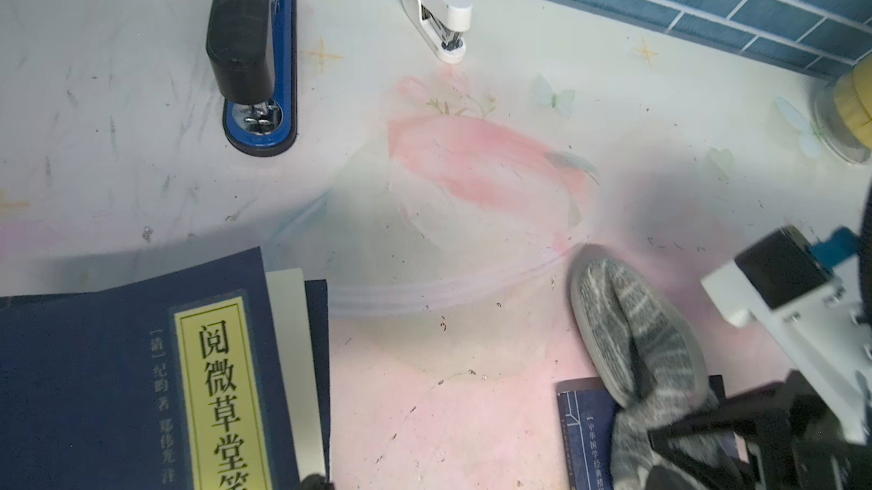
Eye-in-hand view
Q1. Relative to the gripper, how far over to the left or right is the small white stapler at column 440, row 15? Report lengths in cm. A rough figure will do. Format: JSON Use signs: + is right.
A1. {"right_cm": -4}

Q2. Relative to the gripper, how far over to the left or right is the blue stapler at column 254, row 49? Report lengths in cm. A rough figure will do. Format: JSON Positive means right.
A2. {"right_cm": -12}

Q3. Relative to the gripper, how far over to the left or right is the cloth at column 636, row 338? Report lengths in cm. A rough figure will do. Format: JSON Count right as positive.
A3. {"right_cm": 10}

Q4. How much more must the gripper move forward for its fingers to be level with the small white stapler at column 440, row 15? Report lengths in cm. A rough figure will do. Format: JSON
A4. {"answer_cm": 27}

